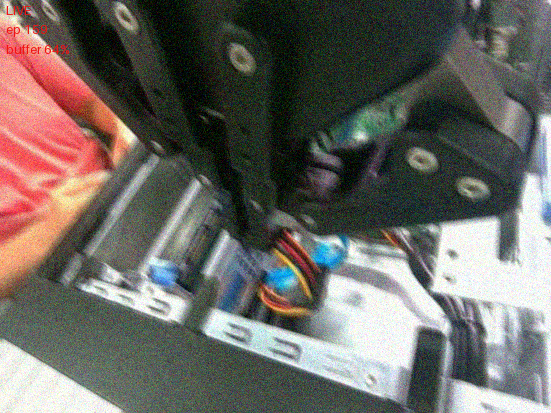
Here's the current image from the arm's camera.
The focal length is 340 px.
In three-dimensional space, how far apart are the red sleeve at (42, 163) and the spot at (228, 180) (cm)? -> 68.8 cm
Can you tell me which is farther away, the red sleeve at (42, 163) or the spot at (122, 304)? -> the red sleeve at (42, 163)
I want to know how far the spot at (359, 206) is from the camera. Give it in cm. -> 9.3 cm
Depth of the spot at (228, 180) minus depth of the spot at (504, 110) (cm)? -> 5.9 cm
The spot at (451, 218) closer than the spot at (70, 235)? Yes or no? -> yes
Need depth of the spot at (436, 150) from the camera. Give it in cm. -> 6.6 cm
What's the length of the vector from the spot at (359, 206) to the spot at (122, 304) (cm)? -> 13.7 cm
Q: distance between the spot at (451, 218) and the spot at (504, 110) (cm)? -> 2.5 cm
